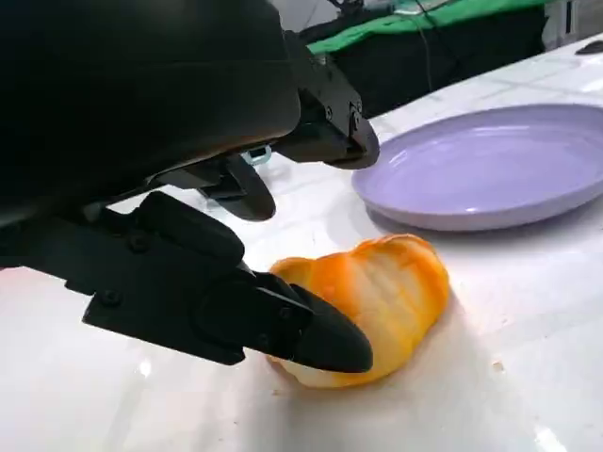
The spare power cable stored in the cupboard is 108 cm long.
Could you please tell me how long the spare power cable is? 108 cm
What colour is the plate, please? Light purple
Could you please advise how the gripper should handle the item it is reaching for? Grip it gently to avoid squashing it.
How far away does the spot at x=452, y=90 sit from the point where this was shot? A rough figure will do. ~570 mm
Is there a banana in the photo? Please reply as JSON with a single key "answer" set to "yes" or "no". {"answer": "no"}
